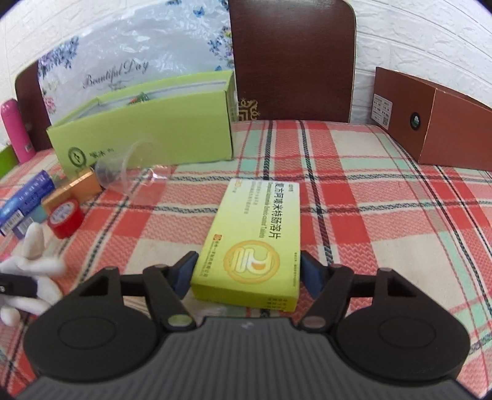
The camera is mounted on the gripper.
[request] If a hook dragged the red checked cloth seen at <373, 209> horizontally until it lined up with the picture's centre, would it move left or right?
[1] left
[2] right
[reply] 1
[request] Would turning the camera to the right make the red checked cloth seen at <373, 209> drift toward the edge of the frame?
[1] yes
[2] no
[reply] 2
